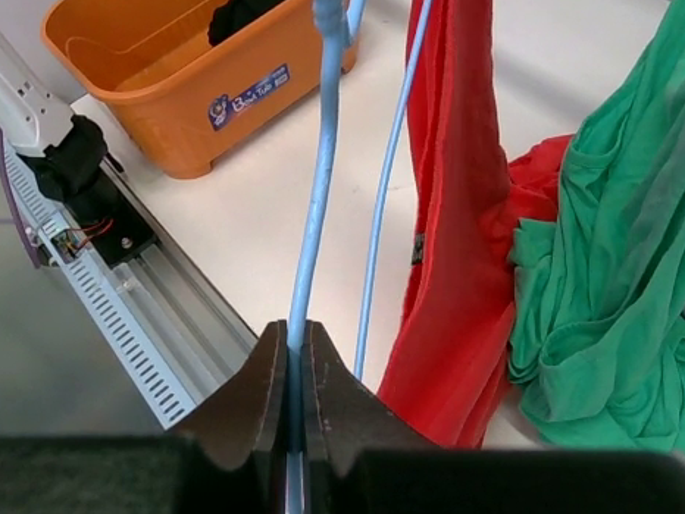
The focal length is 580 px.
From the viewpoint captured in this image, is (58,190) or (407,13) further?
(407,13)

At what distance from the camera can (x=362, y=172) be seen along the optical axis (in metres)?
0.709

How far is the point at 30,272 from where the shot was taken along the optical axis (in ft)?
2.295

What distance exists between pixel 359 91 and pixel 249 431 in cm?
75.4

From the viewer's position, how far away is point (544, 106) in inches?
28.67

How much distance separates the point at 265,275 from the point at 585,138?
350mm

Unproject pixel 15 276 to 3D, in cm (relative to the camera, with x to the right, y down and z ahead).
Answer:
(-41.7, 2.5, 69.9)

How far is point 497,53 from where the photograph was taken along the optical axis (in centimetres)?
79.1

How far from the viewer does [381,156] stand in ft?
2.361

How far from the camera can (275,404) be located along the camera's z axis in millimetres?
90

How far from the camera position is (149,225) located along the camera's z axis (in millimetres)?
698

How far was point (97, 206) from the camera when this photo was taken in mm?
685

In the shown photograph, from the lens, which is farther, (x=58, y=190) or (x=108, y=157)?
(x=108, y=157)

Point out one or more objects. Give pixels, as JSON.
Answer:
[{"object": "blue hanger", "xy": [327, 125]}]

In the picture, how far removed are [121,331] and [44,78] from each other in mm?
490

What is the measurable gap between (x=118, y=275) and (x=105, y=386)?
0.141 metres

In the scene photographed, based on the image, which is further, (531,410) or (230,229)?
(230,229)

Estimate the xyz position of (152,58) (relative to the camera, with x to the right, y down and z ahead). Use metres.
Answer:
(-0.287, -0.300, 0.845)
